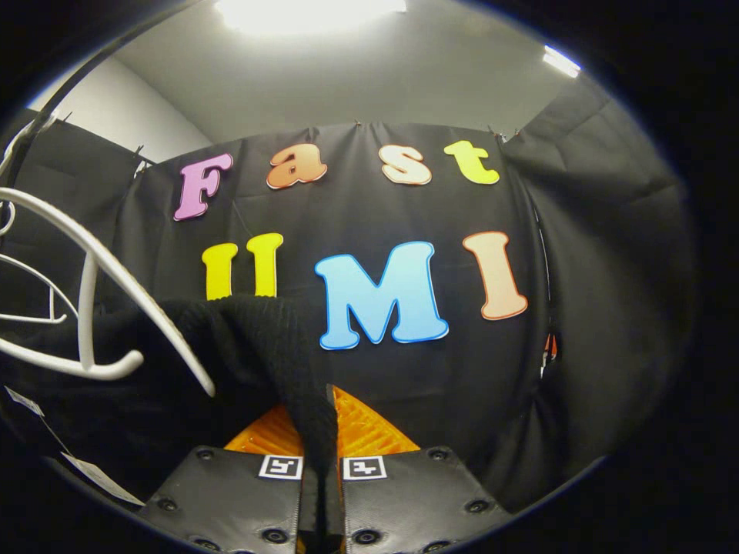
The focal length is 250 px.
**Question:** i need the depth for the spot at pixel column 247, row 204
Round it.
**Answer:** 29in.

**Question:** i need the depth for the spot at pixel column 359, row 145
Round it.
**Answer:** 34in.

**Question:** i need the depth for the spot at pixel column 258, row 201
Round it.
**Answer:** 30in.

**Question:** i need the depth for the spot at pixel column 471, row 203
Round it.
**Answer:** 30in.

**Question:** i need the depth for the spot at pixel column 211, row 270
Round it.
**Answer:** 26in.

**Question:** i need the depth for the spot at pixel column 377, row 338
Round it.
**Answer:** 25in.

